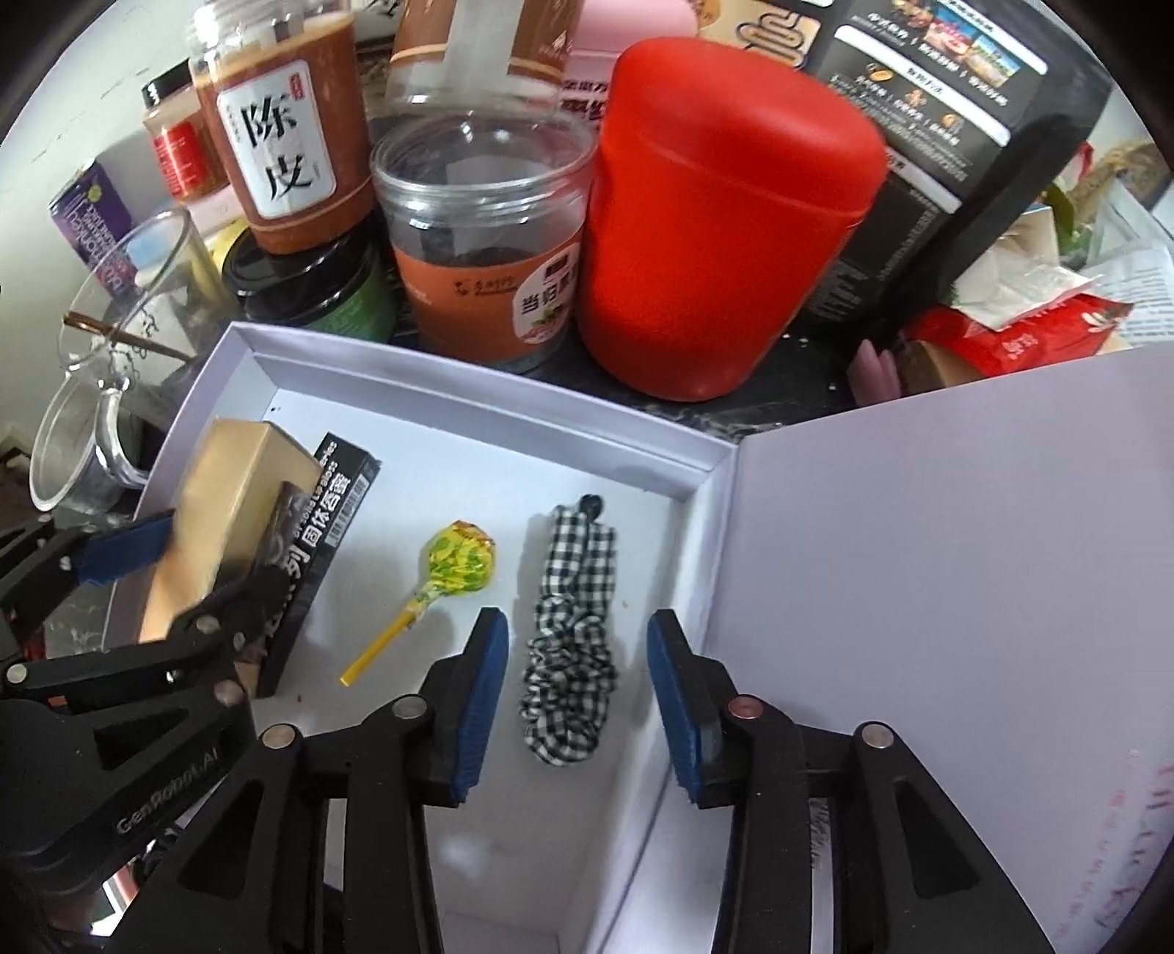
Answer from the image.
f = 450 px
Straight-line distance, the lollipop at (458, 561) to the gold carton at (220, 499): 0.09 m.
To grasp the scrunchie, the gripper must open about 0.03 m.
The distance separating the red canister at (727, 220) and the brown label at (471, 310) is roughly 0.10 m.
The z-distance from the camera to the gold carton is 0.12 m.
